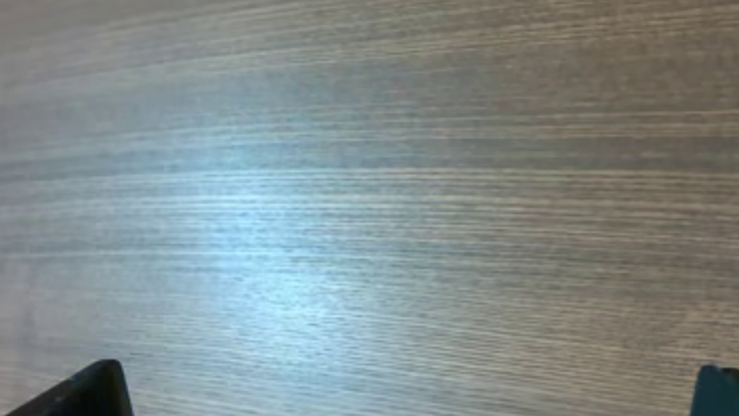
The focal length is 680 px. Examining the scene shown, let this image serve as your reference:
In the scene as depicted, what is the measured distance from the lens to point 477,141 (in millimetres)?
299

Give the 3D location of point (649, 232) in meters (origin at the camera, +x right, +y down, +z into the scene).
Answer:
(0.110, 0.010, 0.260)

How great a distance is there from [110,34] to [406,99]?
0.210m

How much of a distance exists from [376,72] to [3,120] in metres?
0.267

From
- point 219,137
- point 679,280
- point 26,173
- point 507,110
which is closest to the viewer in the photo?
point 679,280

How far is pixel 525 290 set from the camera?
27.9 cm

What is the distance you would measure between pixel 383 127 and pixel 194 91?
121 millimetres

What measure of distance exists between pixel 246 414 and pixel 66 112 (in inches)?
8.72

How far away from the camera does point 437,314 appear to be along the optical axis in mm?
296

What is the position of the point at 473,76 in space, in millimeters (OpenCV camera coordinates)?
(48, -60, 305)

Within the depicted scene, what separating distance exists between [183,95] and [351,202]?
12.7 centimetres

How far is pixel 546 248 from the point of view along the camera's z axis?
278 mm

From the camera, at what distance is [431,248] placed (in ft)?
0.989

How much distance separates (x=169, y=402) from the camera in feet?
1.158

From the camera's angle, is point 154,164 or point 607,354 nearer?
point 607,354

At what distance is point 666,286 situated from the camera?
25.4 cm

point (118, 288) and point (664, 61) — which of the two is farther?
point (118, 288)

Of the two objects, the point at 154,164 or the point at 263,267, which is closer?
the point at 263,267

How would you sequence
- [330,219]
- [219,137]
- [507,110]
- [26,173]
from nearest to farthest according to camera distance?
[507,110]
[330,219]
[219,137]
[26,173]

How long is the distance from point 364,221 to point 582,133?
0.350 feet

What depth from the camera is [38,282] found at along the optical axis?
41.0cm

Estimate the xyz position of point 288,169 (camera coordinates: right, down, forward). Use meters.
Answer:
(-0.039, -0.020, 0.343)

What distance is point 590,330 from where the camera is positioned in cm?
26.5
